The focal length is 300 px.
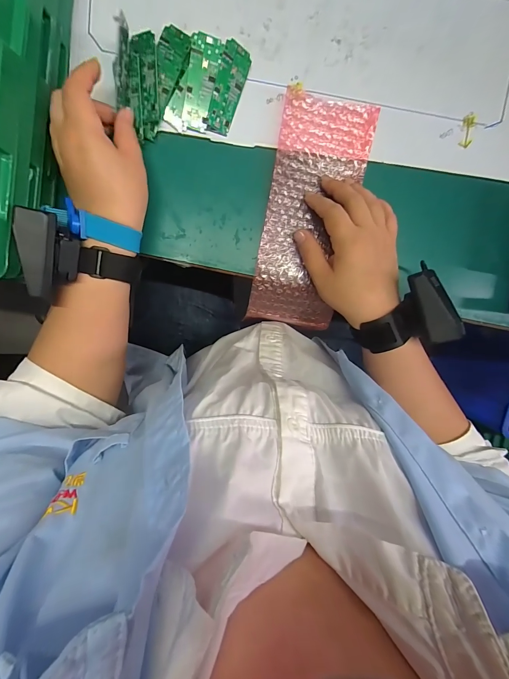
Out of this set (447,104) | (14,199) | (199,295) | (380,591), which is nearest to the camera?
(380,591)

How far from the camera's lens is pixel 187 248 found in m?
0.317

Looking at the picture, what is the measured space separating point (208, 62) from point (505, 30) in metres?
0.312

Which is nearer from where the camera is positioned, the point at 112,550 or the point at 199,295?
the point at 112,550

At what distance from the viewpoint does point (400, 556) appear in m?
0.146

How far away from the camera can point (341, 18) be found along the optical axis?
29.6 cm

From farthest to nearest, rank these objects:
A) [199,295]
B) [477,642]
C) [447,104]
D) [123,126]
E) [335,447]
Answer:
[199,295], [447,104], [123,126], [335,447], [477,642]

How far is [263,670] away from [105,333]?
258 millimetres

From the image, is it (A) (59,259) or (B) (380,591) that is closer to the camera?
(B) (380,591)

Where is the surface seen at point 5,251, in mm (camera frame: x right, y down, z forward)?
(-194, -69, 235)

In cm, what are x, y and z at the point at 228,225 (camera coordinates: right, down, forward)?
(-2.8, -12.0, 31.8)

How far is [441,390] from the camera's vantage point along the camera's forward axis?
0.333 m

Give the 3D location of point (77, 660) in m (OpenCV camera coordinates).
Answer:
(-0.046, 0.083, 0.078)

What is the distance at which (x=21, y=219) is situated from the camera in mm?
226

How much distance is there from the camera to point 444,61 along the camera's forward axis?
31.1 centimetres

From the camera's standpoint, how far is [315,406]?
230mm

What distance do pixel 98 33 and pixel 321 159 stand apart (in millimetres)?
240

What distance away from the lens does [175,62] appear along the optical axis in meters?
0.280

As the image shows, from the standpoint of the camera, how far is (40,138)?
0.825ft

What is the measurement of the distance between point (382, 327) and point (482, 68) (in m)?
0.296

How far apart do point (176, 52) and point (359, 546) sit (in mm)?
416

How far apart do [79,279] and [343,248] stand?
9.42 inches

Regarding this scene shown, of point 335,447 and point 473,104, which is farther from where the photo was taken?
point 473,104
